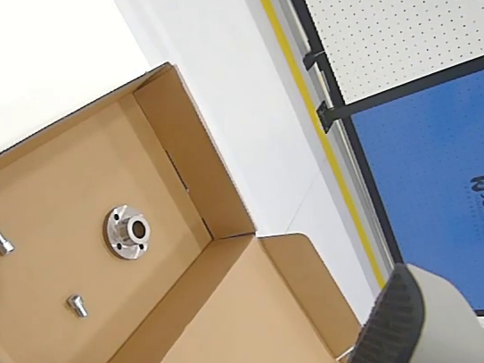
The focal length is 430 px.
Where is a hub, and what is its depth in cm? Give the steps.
Position in the image: (127, 227)
Edge pixels: (127, 205), (127, 259)
Apparent span = 259 − 205 = 54 px
True span ≈ 5.4 cm
Depth = focal length × true span / apparent span = 430 × 5.4 / 54 = 43.0 cm
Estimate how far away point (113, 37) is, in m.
0.449
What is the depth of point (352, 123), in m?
1.979
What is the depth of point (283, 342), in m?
0.476
